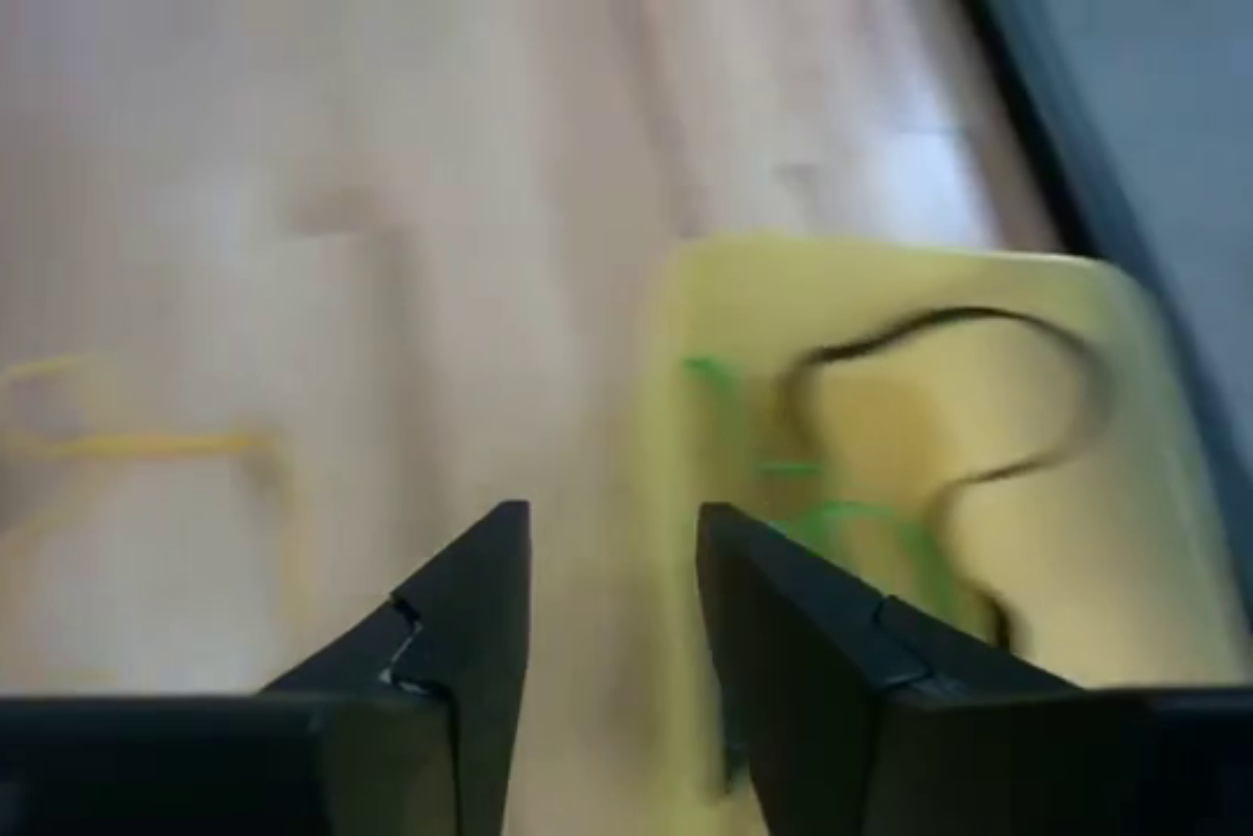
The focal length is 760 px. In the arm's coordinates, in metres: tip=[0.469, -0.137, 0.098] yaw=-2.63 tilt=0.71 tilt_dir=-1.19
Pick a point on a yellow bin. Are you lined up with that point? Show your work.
Yellow bin: pixel (1091, 542)
Going straight down, the gripper lands at: (554, 609)
Offset right in the picture ~ 0.145 m
Offset up in the picture ~ 0.016 m
Picture right, in the arm's axes = (cos(yaw), sin(yaw)) = (cos(-2.63), sin(-2.63)) = (-0.872, -0.490)
Picture up, in the arm's axes = (-sin(yaw), cos(yaw)) = (0.490, -0.872)
Move = offset right * picture right + offset up * picture up = 0.145 * (-0.872, -0.490) + 0.016 * (0.490, -0.872) = (-0.119, -0.085) m
Goal = tip + move = (0.469, -0.137) + (-0.119, -0.085) = (0.350, -0.222) m
Distance to move = sqrt((-0.119)**2 + (-0.085)**2) = 0.146 m
Lined up (within 0.02 m)? 0.146 >= 0.02, so no
